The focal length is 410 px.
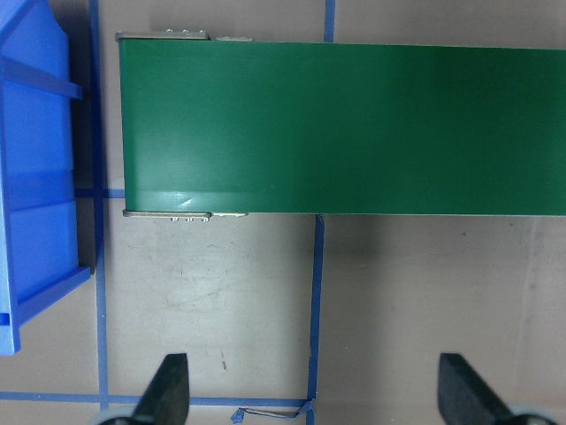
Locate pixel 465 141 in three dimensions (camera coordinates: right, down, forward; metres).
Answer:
(0.165, -0.067, 0.375)

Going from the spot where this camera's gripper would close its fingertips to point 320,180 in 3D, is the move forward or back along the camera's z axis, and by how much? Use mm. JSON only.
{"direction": "forward", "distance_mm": 215}

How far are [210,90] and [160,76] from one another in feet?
0.148

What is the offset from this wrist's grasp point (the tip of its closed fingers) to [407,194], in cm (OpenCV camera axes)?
(10.0, -7.6, 21.8)

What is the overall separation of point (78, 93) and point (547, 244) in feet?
1.729

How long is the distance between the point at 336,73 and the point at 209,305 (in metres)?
0.280

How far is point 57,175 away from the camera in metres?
0.398

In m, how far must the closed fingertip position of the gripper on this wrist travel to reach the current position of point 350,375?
0.347

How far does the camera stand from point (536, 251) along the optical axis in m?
0.460

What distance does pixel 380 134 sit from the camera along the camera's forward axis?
372mm

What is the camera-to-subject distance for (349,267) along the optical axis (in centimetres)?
45.8

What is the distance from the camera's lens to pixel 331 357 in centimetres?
47.2

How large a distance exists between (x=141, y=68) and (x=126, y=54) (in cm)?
1.7

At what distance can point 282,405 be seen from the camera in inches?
18.85

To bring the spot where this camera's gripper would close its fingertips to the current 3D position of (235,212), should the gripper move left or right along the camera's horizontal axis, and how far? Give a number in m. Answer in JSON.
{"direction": "left", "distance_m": 0.058}

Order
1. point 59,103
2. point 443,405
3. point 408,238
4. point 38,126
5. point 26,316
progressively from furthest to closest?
point 408,238
point 59,103
point 38,126
point 26,316
point 443,405

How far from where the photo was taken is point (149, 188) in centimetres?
37.2

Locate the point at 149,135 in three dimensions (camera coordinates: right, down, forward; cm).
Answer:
(-12.1, -7.1, 36.7)

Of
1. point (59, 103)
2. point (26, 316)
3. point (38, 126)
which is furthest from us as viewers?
point (59, 103)

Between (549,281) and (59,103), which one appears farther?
(549,281)

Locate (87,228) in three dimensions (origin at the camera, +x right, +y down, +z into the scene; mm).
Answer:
(-215, 16, 445)

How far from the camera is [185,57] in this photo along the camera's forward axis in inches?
14.08

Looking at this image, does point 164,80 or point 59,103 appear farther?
point 59,103

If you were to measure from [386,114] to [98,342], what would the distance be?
39.4 centimetres

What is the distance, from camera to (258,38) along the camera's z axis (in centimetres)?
42.1

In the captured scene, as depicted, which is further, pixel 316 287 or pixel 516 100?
pixel 316 287

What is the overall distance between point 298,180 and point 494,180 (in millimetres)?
182
